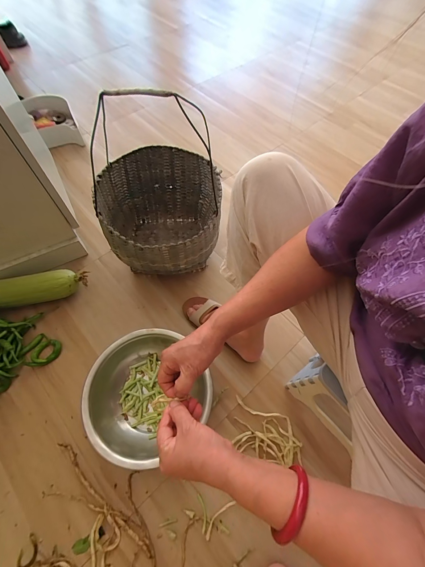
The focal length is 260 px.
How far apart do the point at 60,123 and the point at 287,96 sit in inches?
41.97

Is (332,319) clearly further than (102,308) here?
No

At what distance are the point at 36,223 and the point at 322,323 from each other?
30.53 inches

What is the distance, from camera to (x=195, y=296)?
76.8 cm

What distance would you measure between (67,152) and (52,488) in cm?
110.6

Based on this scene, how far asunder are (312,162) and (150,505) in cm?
122.1

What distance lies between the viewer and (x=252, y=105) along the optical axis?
1234 mm

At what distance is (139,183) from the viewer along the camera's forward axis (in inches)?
31.44

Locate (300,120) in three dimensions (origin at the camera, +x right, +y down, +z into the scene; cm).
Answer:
(40.4, -74.8, 119.2)

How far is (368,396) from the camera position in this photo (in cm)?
32.5

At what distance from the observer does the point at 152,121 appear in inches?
46.83

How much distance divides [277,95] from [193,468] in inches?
61.80

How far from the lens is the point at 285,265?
365 millimetres

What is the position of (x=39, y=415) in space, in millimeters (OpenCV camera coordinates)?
(-405, 309, 609)

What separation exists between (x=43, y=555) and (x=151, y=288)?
1.962 ft

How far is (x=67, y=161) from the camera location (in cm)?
100.5

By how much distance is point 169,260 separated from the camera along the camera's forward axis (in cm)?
62.2

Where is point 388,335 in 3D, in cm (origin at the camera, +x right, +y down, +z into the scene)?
(17.7, 5.2, 26.0)

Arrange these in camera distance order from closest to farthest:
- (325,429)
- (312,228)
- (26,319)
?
(312,228) < (325,429) < (26,319)

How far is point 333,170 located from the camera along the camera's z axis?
40.39 inches

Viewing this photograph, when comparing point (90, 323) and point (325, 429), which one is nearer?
point (325, 429)

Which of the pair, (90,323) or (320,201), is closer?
(320,201)

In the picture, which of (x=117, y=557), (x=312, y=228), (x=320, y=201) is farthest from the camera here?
(x=117, y=557)
